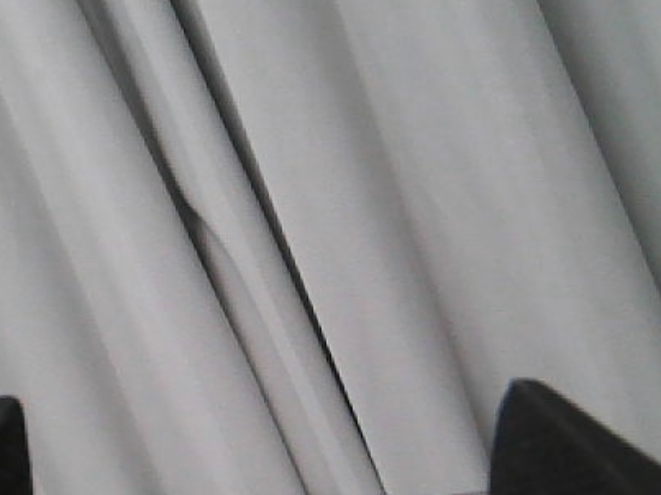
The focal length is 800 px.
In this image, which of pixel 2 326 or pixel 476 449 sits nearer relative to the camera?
pixel 476 449

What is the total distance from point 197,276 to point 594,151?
35.0 cm

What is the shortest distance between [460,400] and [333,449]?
0.401ft

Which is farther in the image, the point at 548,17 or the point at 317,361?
the point at 317,361

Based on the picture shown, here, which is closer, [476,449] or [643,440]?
[643,440]

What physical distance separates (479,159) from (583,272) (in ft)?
0.367

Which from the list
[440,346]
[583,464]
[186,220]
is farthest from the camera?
[186,220]

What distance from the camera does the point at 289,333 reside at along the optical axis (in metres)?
0.695

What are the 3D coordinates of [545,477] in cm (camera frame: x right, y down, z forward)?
(2.6, 2.8, 10.1)

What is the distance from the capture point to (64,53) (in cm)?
68.7

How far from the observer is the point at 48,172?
29.93 inches

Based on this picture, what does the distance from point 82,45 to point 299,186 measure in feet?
0.771

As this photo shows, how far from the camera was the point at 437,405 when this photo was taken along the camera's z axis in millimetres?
677

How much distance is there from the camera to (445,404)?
2.223 feet

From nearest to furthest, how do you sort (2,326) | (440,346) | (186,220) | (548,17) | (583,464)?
(583,464) < (548,17) < (440,346) < (186,220) < (2,326)

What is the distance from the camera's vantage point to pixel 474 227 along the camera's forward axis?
0.648 meters

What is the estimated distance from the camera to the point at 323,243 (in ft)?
2.176

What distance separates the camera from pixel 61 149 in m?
0.731

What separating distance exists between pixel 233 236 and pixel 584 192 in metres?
0.284

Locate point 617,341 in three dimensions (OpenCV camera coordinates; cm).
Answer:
(21.0, 6.9, 61.6)

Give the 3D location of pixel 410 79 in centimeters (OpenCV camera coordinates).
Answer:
(6.2, -13.1, 63.2)

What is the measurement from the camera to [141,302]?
0.744m

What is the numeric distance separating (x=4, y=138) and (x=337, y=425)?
0.421m
